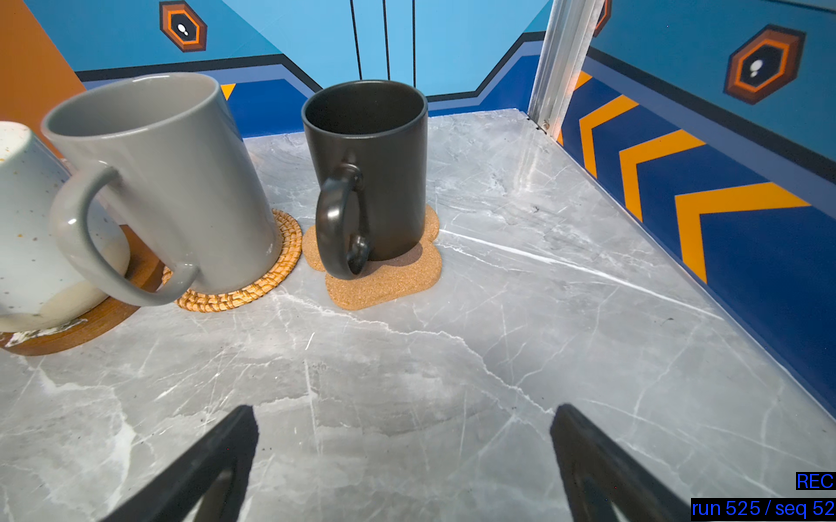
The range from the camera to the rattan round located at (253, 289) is twenty-two centimetres.
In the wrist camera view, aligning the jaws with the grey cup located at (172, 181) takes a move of twelve centimetres to the left and five centimetres up.
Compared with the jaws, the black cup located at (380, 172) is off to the left.
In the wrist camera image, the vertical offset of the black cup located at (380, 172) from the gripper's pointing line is five centimetres up.
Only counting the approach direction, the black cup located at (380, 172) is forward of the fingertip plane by twelve centimetres.
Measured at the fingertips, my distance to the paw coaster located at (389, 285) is thirteen centimetres.
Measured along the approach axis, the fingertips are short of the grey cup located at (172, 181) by nine centimetres.
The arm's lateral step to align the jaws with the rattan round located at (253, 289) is eleven centimetres to the left.
